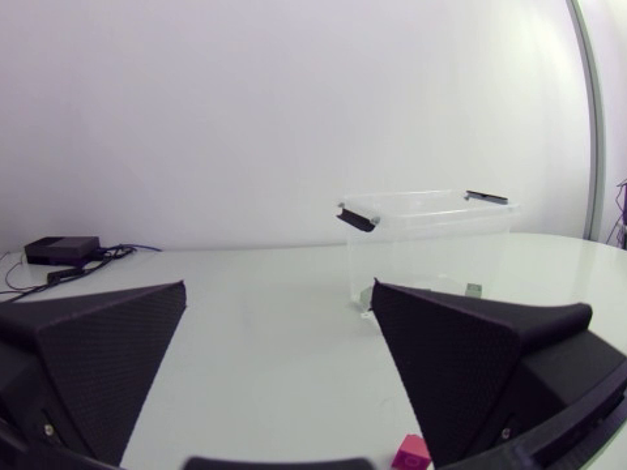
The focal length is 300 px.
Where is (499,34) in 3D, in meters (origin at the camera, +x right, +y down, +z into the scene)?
(0.690, -0.673, 0.709)

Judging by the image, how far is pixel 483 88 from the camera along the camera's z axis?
76.0 centimetres

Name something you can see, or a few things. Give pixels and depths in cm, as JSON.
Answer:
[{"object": "brick", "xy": [408, 452], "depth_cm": 18.4}]

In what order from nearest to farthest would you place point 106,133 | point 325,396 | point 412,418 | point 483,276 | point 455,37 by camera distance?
point 412,418
point 325,396
point 483,276
point 106,133
point 455,37

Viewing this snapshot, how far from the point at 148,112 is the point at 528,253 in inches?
44.07

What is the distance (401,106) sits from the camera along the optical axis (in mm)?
744

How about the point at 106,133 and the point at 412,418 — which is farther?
the point at 106,133

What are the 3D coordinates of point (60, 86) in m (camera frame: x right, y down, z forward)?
(-0.756, -0.443, 0.565)

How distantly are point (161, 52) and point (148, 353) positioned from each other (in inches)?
32.45

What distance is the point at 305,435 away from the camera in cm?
23.8

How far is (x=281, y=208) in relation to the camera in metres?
0.778

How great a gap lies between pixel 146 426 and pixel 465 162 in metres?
0.970

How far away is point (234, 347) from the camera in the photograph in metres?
0.375

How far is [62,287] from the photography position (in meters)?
0.478

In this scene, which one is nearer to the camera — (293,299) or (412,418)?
(412,418)

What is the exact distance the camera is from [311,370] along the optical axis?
1.106 ft

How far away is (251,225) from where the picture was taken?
78.0cm

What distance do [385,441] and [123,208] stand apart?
82.5 cm
